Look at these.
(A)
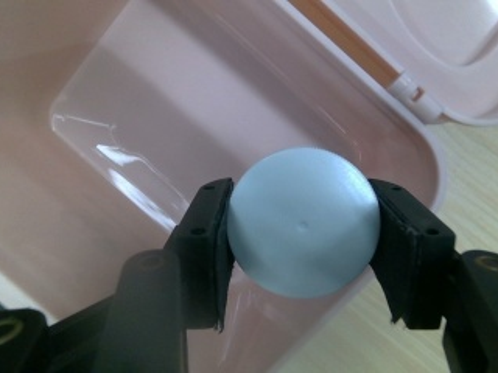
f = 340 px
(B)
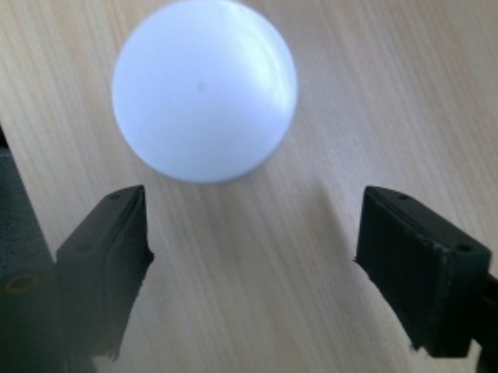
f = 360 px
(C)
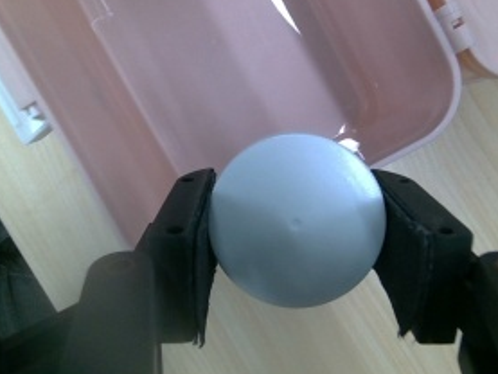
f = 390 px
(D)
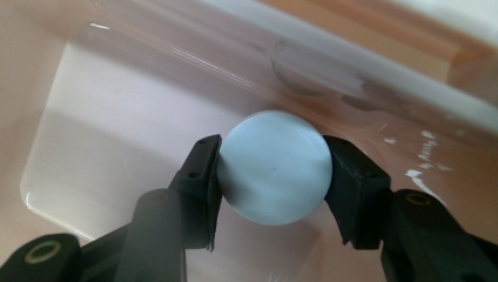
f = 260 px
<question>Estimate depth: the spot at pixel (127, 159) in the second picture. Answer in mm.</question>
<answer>It's about 133 mm away.</answer>
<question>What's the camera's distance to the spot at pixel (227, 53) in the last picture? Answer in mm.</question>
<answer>Close to 153 mm.</answer>
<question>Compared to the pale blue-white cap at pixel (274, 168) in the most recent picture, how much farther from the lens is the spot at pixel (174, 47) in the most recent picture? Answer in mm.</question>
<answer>The spot at pixel (174, 47) in the most recent picture is 74 mm farther back.</answer>
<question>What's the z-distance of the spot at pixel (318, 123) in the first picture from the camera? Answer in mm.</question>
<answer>Maybe 242 mm.</answer>
